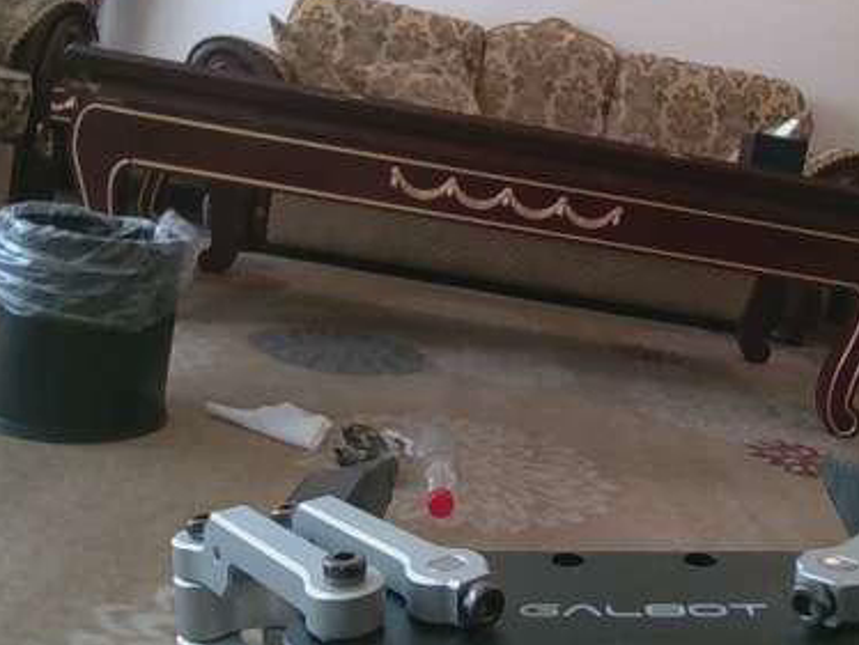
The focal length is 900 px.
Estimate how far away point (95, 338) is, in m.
1.096
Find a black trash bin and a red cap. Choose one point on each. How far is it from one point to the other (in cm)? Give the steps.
Black trash bin: pixel (76, 322), depth: about 108.4 cm
Red cap: pixel (442, 506), depth: about 104.5 cm
Offset in the image plane: about 49.5 cm
Depth offset = 108.4 - 104.5 = 3.9 cm
Straight-line distance = sqrt(offset in the image plane^2 + depth offset^2) = sqrt(49.5^2 + 3.9^2) = 49.7 cm
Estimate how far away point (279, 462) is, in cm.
117.0
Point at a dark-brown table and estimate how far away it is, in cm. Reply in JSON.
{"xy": [490, 182], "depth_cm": 174.5}
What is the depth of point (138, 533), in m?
0.910
